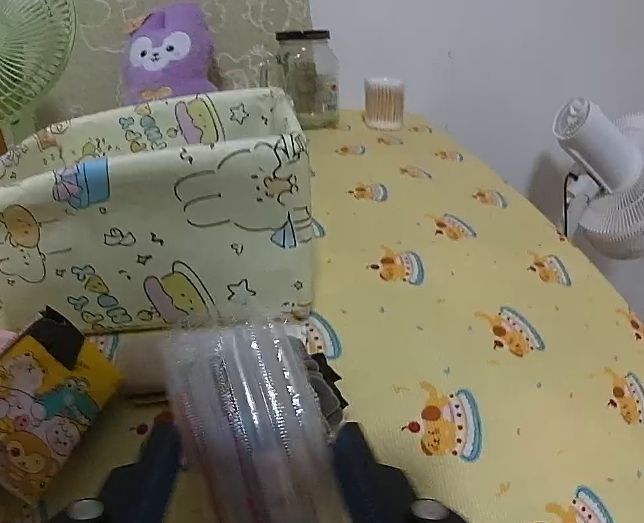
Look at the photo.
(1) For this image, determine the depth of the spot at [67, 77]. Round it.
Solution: about 53 cm
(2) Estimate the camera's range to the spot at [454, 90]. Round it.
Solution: about 64 cm
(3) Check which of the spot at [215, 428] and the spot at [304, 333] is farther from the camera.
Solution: the spot at [304, 333]
